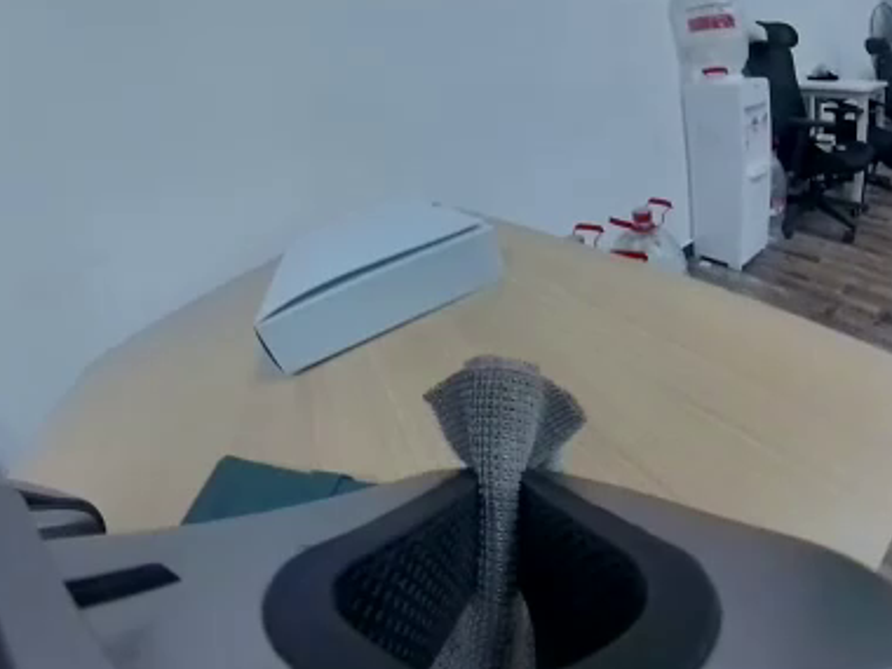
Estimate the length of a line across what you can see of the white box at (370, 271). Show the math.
Physical size ≈ 23.5 cm
Edge pixels: (257, 323), (484, 221)
Size in the image = sqrt((484 - 257)^2 + (323 - 221)^2) = 249 px
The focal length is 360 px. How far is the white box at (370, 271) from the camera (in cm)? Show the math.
Depth = focal length * physical size / size in the image = 360 * 23.5 / 249 = 34.0 cm
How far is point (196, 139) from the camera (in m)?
0.66
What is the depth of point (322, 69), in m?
0.75
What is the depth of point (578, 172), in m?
1.22
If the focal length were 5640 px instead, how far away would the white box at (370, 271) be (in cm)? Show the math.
Depth = focal length * physical size / size in the image = 5640 * 23.5 / 249 = 532.3 cm
